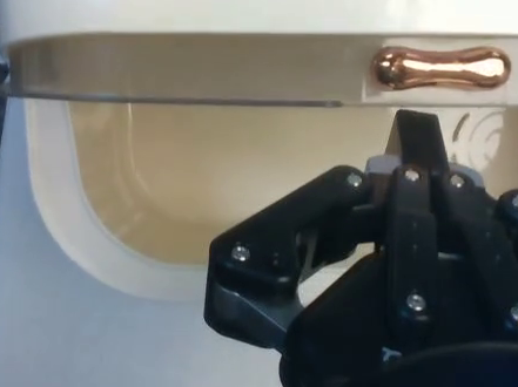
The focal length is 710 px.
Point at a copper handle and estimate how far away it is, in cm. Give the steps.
Pixel: (441, 67)
Edges: (370, 68), (510, 68)
Size in the image = 510 - 370 = 140 px
Real size ~ 4.5 cm
Distance from the camera = focal length * real size / size in the image = 710 * 4.5 / 140 = 22.8 cm
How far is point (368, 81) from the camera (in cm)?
23.3
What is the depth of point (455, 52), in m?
0.231
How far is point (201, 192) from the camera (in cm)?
51.2
